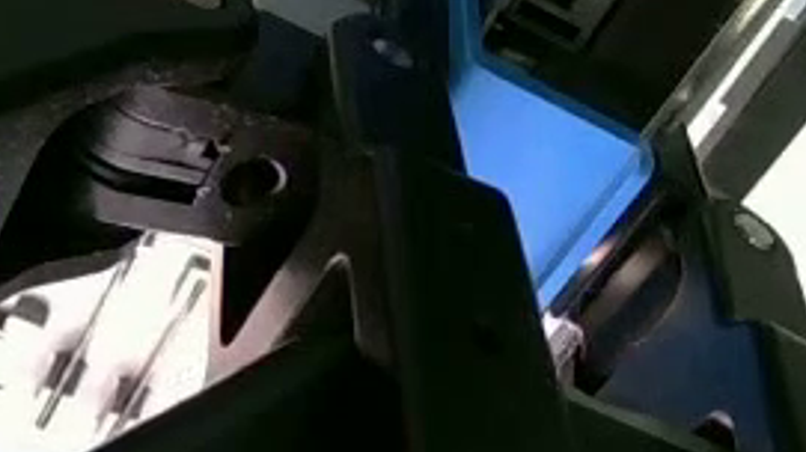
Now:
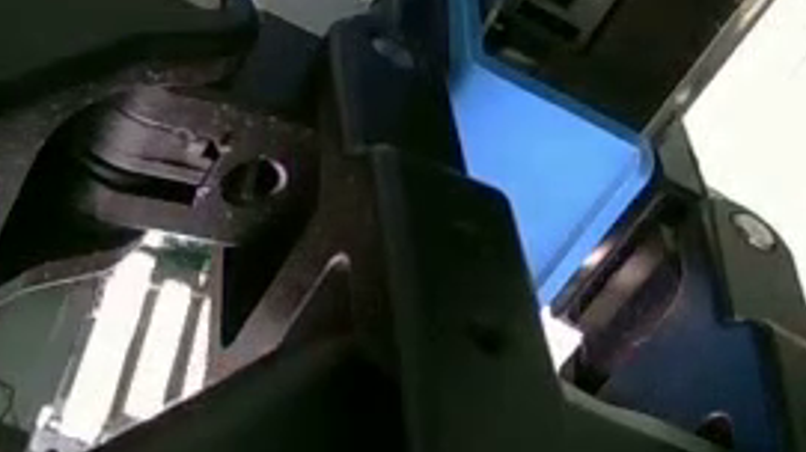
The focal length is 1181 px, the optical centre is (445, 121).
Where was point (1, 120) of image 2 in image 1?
on the gripper
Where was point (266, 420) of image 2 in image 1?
on the gripper
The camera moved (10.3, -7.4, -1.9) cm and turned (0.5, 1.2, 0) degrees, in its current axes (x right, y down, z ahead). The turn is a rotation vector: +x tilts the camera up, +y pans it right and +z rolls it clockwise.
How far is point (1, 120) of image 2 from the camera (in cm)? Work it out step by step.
In image 1: it moves with the camera, so can't triangulate
Estimated depth ~ 8.6 cm
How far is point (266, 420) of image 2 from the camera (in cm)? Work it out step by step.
In image 1: it moves with the camera, so can't triangulate
Estimated depth ~ 7.7 cm
